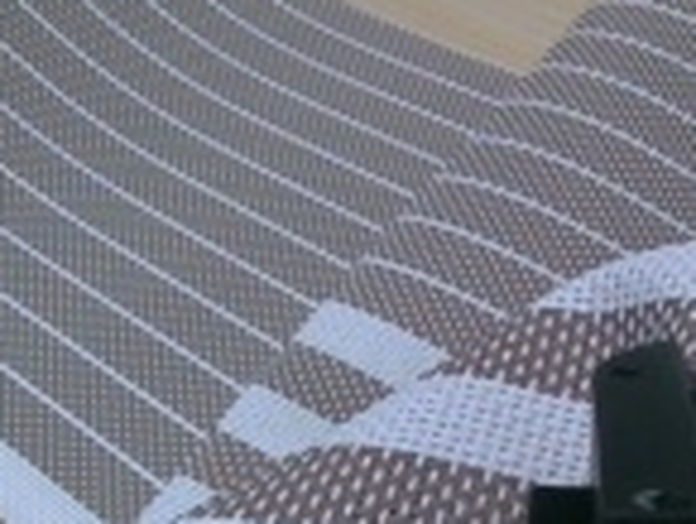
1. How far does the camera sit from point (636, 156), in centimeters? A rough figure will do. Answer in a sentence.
As far as I can tell, point (636, 156) is 25 centimeters from the camera.
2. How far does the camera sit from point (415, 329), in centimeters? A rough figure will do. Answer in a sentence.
As far as I can tell, point (415, 329) is 23 centimeters from the camera.
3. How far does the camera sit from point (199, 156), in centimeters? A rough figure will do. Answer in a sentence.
As far as I can tell, point (199, 156) is 29 centimeters from the camera.
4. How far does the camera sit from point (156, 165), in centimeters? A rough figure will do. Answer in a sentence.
As far as I can tell, point (156, 165) is 29 centimeters from the camera.
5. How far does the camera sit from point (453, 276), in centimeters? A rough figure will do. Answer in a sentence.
As far as I can tell, point (453, 276) is 23 centimeters from the camera.
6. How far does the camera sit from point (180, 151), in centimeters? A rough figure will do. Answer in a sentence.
As far as I can tell, point (180, 151) is 29 centimeters from the camera.
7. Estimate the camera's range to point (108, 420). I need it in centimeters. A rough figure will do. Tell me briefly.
Measured from the camera, point (108, 420) is 23 centimeters away.
